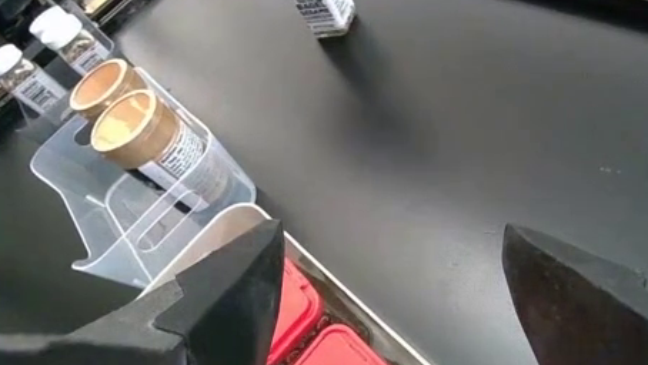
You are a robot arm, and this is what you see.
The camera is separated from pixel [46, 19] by 0.568 m.
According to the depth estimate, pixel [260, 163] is 0.438 m from the camera.
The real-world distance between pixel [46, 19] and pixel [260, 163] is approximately 0.354 m.
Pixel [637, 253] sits 0.255 m from the camera.
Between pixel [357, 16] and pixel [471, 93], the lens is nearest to pixel [471, 93].
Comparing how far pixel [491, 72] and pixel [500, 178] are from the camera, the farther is pixel [491, 72].
